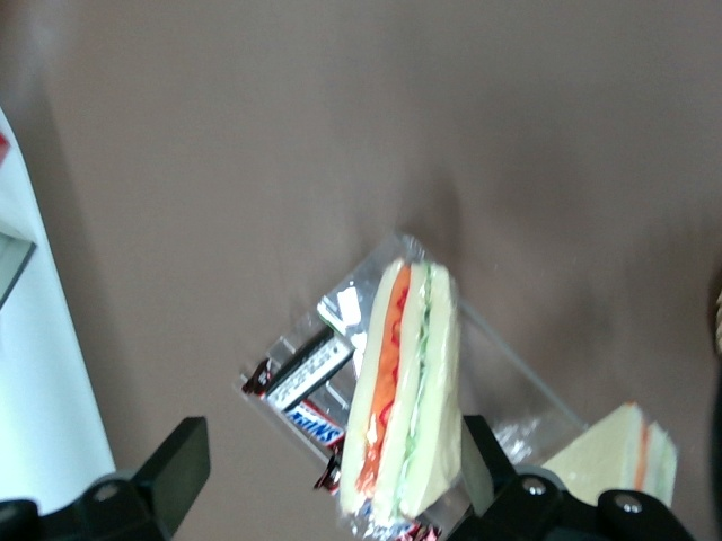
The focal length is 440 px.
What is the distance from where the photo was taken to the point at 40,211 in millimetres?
485

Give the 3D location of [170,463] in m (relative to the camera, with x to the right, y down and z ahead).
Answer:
(-0.051, 0.050, 0.112)

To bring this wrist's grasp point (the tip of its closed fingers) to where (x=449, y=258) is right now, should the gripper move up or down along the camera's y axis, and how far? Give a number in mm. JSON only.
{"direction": "up", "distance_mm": 66}

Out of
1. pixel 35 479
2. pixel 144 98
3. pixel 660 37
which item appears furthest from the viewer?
pixel 35 479

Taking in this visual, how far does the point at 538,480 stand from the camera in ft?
0.316

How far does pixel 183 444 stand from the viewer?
0.120 meters

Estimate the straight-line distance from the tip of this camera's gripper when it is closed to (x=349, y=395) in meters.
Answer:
0.311

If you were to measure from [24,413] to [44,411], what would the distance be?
2.6 centimetres

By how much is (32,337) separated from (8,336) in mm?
28

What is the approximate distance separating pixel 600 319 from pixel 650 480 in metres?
0.199

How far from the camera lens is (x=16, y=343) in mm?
501

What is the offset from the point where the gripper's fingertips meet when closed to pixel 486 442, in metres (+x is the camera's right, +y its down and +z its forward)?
(0.043, -0.006, -0.036)

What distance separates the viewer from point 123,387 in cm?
50.4

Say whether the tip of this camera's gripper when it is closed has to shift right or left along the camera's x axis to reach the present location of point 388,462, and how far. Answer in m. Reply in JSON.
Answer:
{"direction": "right", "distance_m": 0.022}

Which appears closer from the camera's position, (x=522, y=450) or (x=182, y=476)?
(x=182, y=476)

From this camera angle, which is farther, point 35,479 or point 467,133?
point 35,479

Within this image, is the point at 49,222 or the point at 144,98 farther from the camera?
the point at 49,222

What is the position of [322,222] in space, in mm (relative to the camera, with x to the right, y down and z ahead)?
(-46, -51, 456)

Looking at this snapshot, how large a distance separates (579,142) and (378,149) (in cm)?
19.6

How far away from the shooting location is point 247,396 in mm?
490

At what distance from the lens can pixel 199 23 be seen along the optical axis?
44.0 cm

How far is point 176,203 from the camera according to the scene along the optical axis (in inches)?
18.45

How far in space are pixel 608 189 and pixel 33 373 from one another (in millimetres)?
666

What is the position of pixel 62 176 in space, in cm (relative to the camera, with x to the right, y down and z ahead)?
(-33.6, -10.5, 47.7)

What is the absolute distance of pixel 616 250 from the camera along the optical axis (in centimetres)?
43.1

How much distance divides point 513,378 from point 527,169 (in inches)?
8.50

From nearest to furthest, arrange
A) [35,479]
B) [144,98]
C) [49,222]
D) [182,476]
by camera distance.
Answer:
[182,476], [144,98], [49,222], [35,479]
